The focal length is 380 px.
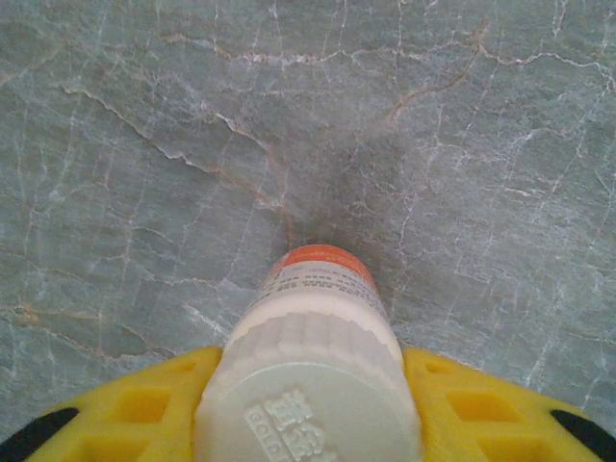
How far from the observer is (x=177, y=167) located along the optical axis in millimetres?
147

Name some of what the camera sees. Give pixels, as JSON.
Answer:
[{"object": "orange band", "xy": [319, 258]}]

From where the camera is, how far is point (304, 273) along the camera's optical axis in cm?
10.1

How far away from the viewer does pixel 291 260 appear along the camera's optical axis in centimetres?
12.1

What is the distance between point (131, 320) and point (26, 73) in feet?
0.355

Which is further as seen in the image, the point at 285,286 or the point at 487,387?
the point at 285,286

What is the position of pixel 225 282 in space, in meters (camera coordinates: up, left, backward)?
(-0.022, 0.035, -0.151)

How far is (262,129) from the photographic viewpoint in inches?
5.52

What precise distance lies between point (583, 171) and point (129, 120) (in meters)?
0.167

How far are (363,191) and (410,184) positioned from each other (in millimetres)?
17

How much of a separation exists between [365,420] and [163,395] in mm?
37

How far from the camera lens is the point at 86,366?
0.165 m

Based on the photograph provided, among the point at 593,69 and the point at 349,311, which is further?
the point at 593,69

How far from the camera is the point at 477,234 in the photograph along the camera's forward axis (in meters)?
0.135

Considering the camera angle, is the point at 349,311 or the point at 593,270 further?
the point at 593,270

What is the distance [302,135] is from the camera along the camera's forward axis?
138 mm

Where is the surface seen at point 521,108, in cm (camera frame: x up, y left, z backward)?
(4.1, -7.1, -12.7)

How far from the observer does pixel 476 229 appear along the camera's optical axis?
135 millimetres
